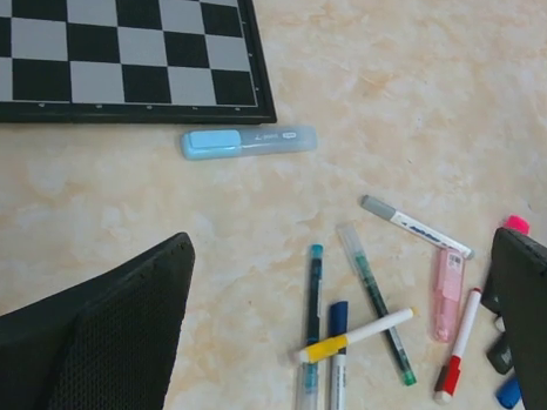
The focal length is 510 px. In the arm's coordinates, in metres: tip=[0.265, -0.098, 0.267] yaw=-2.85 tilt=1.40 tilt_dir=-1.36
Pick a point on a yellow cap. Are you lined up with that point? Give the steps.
Yellow cap: at (321, 350)
Going straight down, the gripper lands at: (190, 365)
Error right in the image ≈ 0.089 m
Error up in the image ≈ 0.013 m
Image right, in the arm's axes = (cos(yaw), sin(yaw)) = (cos(-2.85), sin(-2.85)) = (-0.958, -0.287)
Image up, in the arm's axes = (-sin(yaw), cos(yaw)) = (0.287, -0.958)
Move = error right * image right + error up * image up = 0.089 * (-0.958, -0.287) + 0.013 * (0.287, -0.958) = (-0.082, -0.038) m
New position = tip + move = (0.265, -0.098) + (-0.082, -0.038) = (0.183, -0.136) m
Distance to move = sqrt((-0.082)^2 + (-0.038)^2) = 0.090 m
Lined up (within 0.02 m)? 0.090 >= 0.02, so no
